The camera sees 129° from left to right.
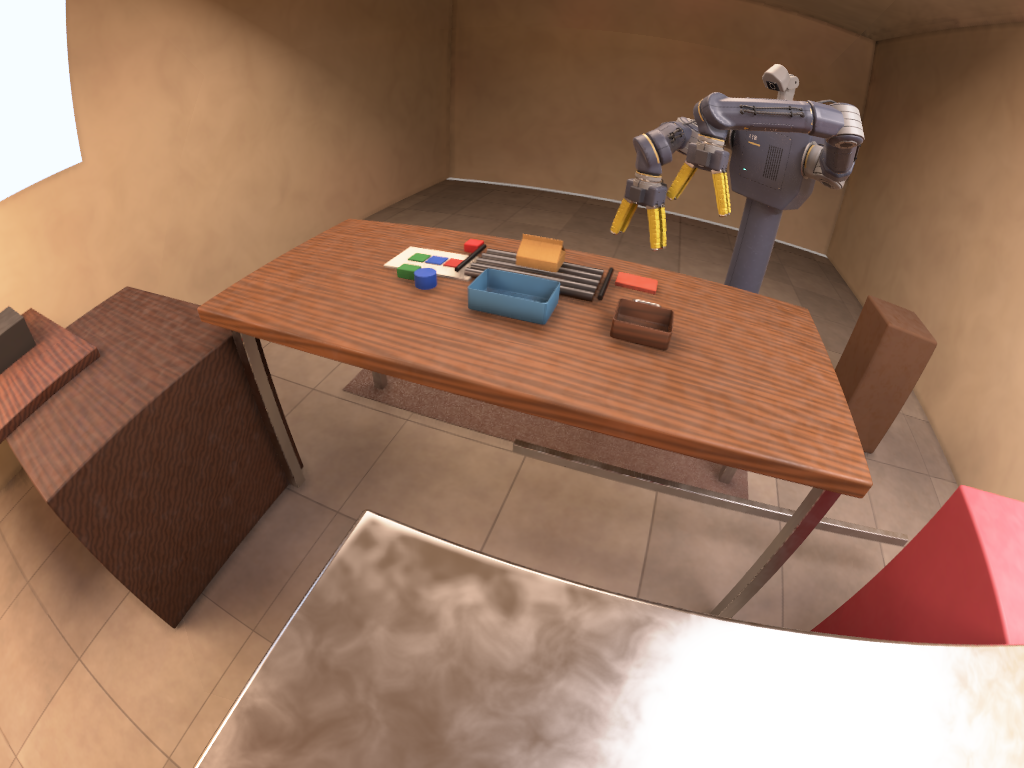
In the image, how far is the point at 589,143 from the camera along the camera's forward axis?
476.3cm

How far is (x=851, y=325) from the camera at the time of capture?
3.018 m

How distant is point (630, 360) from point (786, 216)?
490.4 centimetres

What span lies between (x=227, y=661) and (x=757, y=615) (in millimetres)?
1747

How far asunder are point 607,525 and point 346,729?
1.342 m

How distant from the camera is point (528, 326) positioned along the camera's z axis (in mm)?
1052

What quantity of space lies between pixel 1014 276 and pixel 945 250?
83.5 centimetres

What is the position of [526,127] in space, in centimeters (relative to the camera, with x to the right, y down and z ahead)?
(17.4, -308.3, 488.0)

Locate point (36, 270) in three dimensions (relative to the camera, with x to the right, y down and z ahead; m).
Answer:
(-2.440, -0.582, 1.362)

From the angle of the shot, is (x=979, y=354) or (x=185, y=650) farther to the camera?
(x=979, y=354)

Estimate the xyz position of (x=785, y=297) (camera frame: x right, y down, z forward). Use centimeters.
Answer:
(227.8, -72.0, 327.7)

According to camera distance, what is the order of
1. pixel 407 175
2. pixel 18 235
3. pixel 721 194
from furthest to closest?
pixel 407 175 > pixel 18 235 > pixel 721 194

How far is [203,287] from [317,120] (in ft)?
5.481

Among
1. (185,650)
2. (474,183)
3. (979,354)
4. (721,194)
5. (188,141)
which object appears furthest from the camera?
(474,183)

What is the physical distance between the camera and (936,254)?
7.116ft

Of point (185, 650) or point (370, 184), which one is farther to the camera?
point (370, 184)

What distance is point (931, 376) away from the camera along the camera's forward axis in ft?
7.037

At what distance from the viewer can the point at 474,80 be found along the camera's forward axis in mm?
4690

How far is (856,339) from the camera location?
1804mm

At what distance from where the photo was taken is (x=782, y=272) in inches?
147.01

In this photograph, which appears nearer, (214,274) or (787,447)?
(787,447)

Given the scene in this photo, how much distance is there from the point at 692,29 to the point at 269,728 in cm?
568.8

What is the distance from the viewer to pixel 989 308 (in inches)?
61.89
